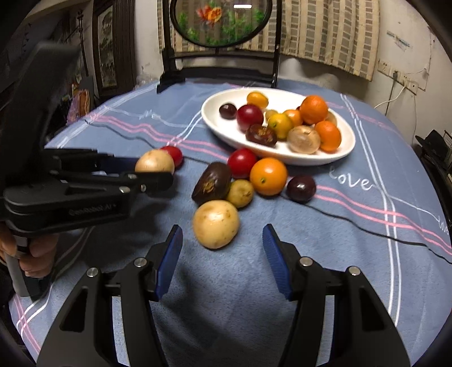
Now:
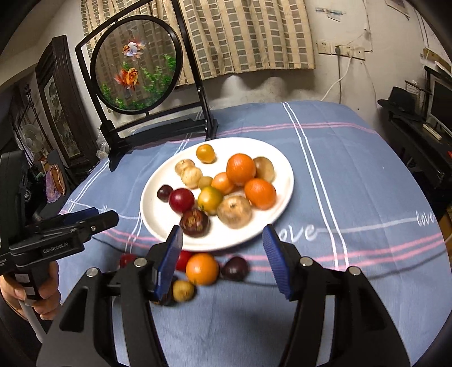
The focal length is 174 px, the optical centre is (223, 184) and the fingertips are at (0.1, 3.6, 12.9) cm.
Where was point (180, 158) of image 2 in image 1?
[248, 91]
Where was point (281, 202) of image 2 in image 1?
[342, 151]
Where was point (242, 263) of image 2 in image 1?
[311, 183]
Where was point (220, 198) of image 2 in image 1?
[291, 126]
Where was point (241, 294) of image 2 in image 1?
[303, 216]
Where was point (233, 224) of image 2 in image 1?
[303, 148]
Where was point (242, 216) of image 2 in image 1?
[314, 143]
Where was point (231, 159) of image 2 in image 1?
[309, 97]
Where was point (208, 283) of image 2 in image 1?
[271, 193]
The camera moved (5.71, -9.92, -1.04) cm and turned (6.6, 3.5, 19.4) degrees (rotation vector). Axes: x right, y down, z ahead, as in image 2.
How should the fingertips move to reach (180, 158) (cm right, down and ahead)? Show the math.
Match in image 1: (248, 91)
Lens distortion: too large to triangulate
Estimated depth ~ 35.9 cm
Right of the camera ~ -9.2 cm
Down from the camera ~ -5.6 cm
Offset = (right, down, depth) - fingertips = (-9.2, -5.6, 35.9) - (0.1, 3.6, 12.9) = (-9.3, -9.2, 23.0) cm
Between the fingers? no
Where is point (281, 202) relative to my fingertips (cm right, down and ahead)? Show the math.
Match in image 1: (342, 151)
Lens distortion: too large to triangulate
Estimated depth ~ 21.7 cm
Right of the camera ~ 7.5 cm
Down from the camera ~ 2.3 cm
Offset = (right, down, depth) - fingertips = (7.5, 2.3, 21.7) - (0.1, 3.6, 12.9) = (7.4, -1.3, 8.8) cm
Between the fingers? no
